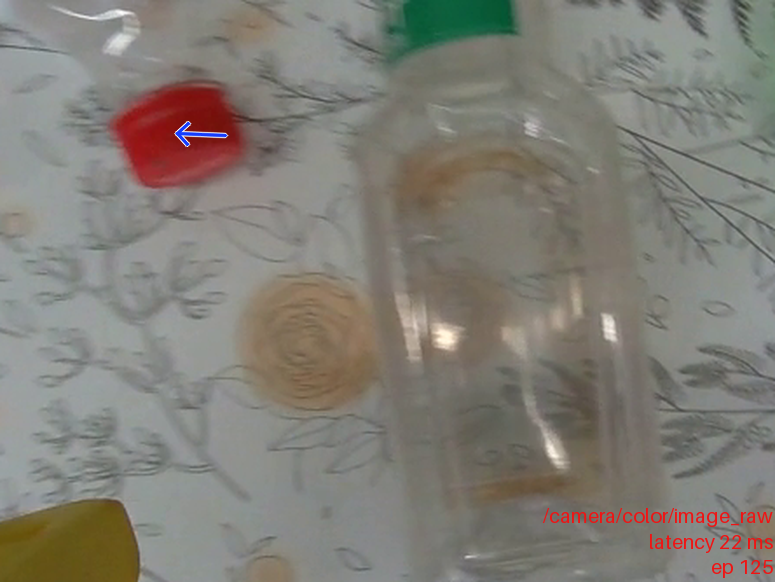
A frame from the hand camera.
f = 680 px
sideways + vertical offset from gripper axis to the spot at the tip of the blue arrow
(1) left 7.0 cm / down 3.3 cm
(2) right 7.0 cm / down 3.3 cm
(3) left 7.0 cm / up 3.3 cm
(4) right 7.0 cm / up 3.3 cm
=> (3) left 7.0 cm / up 3.3 cm
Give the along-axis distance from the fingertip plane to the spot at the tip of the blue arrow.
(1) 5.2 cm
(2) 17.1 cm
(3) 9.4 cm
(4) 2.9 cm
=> (3) 9.4 cm
